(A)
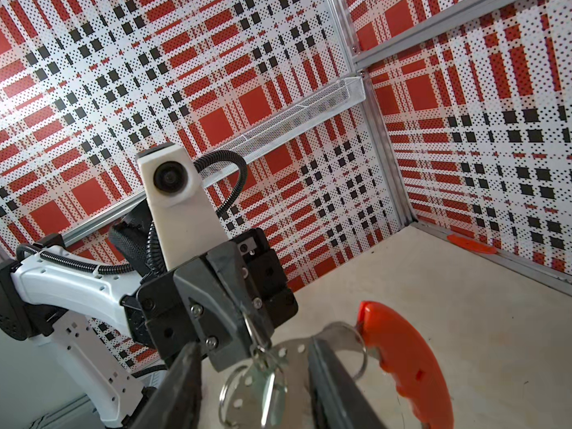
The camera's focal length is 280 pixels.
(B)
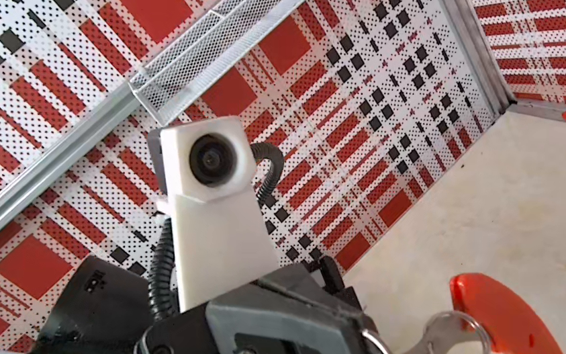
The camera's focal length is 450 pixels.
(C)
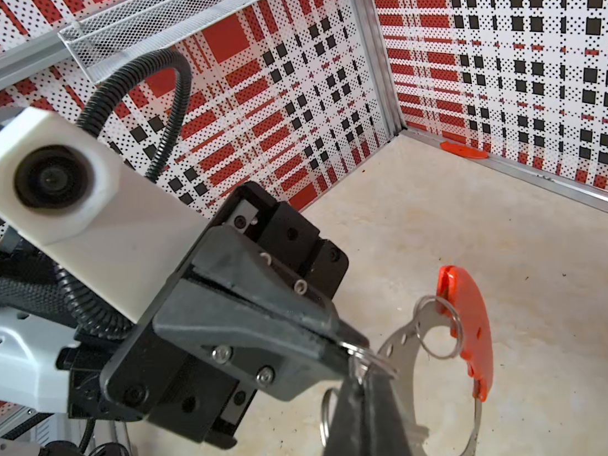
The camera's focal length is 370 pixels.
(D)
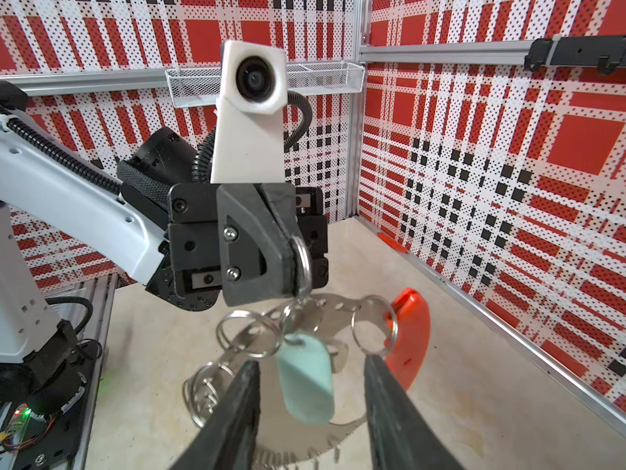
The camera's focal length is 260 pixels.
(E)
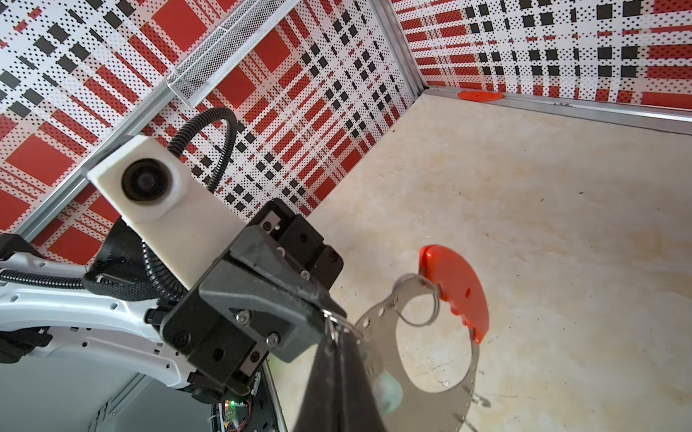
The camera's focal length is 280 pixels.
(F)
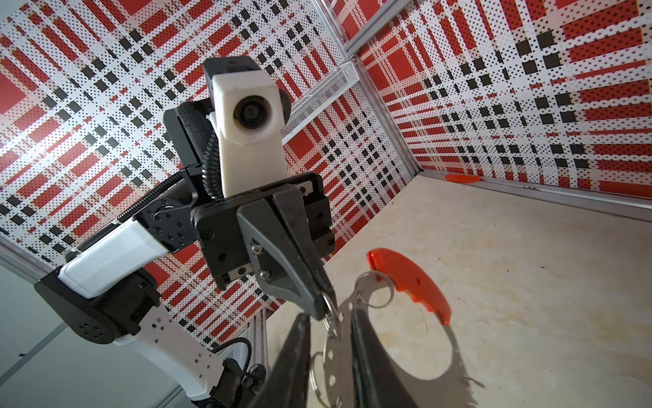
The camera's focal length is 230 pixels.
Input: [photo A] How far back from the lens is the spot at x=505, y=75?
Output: 48.1 centimeters
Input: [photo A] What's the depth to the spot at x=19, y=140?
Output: 57.9 centimeters
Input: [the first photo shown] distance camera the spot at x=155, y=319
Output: 17.7 centimeters
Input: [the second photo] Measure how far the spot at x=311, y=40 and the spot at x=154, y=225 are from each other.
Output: 36.9 centimeters
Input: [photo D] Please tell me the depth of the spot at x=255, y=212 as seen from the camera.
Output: 12.5 centimeters
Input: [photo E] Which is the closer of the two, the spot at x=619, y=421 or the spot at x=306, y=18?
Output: The spot at x=619, y=421
